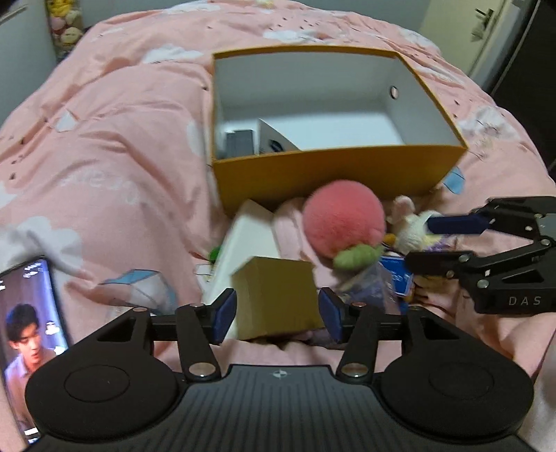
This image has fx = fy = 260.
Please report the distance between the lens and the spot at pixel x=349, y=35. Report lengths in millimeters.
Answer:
758 millimeters, roughly.
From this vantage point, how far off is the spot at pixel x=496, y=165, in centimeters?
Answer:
It's roughly 27.9 centimeters from the lens.
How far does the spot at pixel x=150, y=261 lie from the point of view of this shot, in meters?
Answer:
About 0.212 meters.
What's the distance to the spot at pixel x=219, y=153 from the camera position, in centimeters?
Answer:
27.2 centimeters.
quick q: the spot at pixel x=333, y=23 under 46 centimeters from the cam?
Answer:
nope
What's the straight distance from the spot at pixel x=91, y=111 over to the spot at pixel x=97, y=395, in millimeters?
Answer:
Roughly 444 millimeters in a straight line.
